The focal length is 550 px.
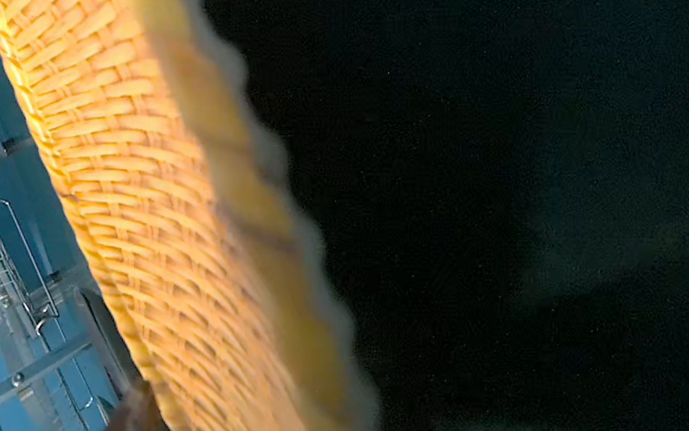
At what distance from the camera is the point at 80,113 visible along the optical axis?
0.372 ft

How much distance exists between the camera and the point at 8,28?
123 mm

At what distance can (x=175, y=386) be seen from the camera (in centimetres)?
14.8

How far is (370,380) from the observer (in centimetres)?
11.8

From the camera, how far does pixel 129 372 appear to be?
15.02 inches
